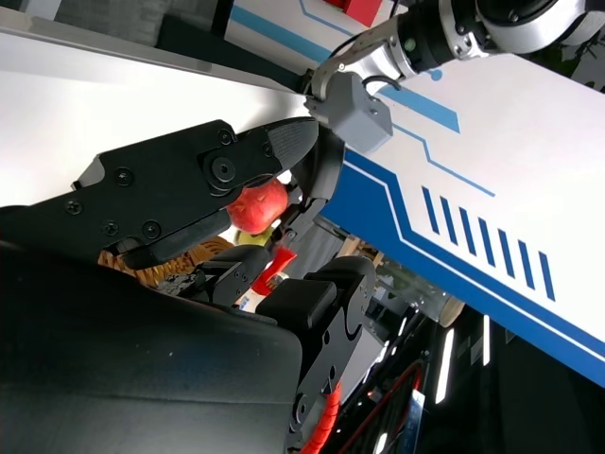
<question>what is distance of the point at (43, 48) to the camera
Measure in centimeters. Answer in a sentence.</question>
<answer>The distance between the camera and the point at (43, 48) comes out to 18.3 cm.</answer>
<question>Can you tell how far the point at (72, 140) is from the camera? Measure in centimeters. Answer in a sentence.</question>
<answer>The distance between the camera and the point at (72, 140) comes out to 22.8 cm.</answer>
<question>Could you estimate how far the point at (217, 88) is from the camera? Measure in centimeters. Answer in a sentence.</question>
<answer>From the viewpoint of this photo, the point at (217, 88) is 32.3 cm away.</answer>
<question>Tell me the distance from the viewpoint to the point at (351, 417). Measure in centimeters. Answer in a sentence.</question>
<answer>Along the camera's viewing axis, the point at (351, 417) is 442.9 cm out.</answer>
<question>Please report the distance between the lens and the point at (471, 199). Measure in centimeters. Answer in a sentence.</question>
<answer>The distance between the camera and the point at (471, 199) comes out to 91.4 cm.</answer>
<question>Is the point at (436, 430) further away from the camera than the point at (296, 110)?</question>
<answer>yes</answer>
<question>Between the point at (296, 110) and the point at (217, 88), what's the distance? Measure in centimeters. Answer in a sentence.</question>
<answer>The point at (296, 110) and the point at (217, 88) are 18.7 cm apart.</answer>
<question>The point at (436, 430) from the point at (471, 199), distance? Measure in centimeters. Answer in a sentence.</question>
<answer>The direct distance between the point at (436, 430) and the point at (471, 199) works out to 327.1 cm.</answer>
